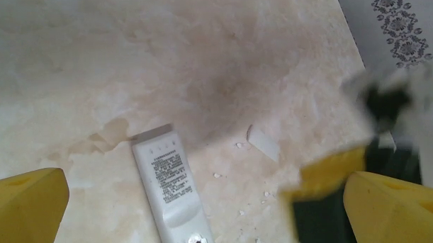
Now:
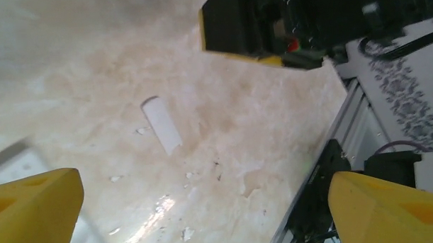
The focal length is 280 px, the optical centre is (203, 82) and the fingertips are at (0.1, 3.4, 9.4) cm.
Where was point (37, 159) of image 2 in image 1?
[179, 140]
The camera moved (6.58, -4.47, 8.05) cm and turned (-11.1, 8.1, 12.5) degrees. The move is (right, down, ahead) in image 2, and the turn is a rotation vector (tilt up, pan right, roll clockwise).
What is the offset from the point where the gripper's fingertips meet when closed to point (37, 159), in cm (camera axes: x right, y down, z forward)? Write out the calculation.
In image 1: (179, 140)
Lens distortion: small
With the camera's turn undone = (179, 140) rotated by (11.1, -8.1, -12.5) degrees = (147, 94)
Disparity in x = 147 - 37 = 110 px
Pixels from centre = 147 - 203 = -56 px
Depth = (focal length × move right - pixels from centre × move ahead) / disparity = (280 × 6.58 - (-56) × 8.05) / 110 = (1842.4 - (-450.8)) / 110 = 2293.2 / 110 = 20.8 cm
Right of the camera ≈ -12.5 cm
Down from the camera ≈ 5.8 cm
Offset = (right, down, depth) - fingertips = (-12.5, 5.8, 20.8) - (0.1, 3.4, 9.4) = (-12.6, 2.4, 11.4) cm
Between the fingers? no
